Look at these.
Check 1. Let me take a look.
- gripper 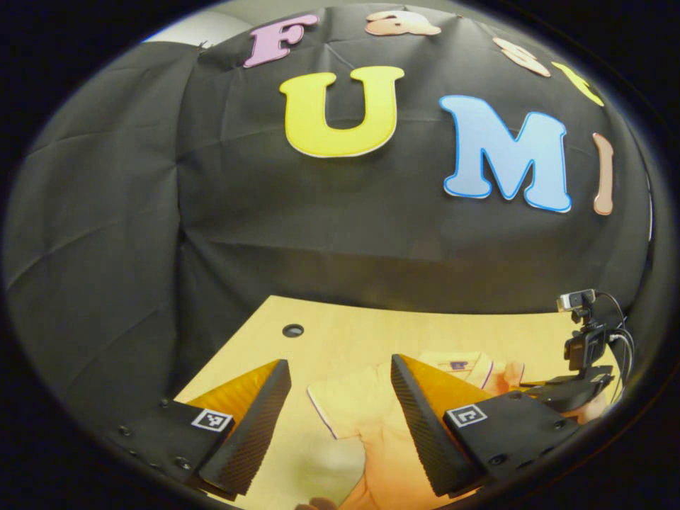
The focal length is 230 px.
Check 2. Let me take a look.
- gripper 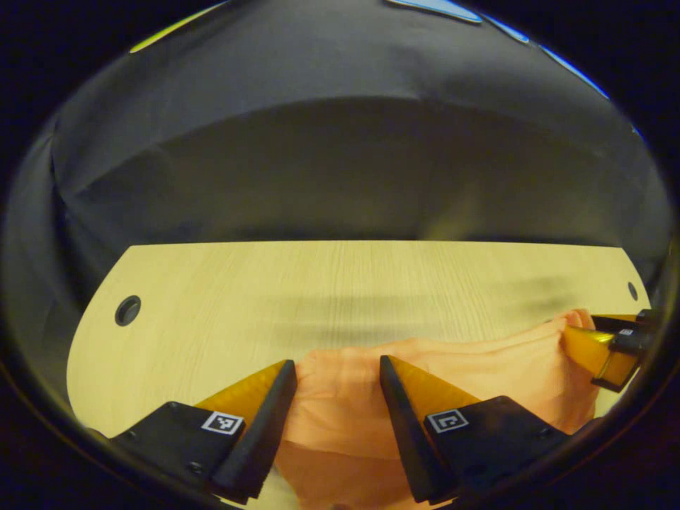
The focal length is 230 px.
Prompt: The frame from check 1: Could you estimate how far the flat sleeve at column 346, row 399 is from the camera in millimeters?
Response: 354

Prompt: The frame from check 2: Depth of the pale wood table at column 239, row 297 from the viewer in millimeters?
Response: 277

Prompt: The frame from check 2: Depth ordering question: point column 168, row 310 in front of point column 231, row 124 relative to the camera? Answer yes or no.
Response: no

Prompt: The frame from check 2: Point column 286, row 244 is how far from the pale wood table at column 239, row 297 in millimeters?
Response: 122

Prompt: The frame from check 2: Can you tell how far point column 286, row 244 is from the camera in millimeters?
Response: 351

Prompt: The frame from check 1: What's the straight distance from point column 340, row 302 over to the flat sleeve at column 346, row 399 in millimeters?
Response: 367

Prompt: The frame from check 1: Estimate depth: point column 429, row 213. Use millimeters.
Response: 530

